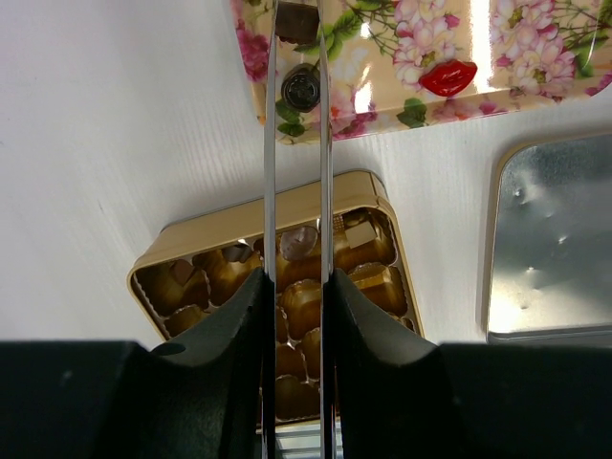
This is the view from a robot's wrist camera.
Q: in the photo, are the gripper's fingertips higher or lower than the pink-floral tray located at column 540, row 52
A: lower
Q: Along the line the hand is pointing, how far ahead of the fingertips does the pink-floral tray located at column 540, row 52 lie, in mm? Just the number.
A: 139
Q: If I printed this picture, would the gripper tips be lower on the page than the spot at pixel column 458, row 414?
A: no
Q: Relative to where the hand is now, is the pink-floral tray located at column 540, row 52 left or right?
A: right
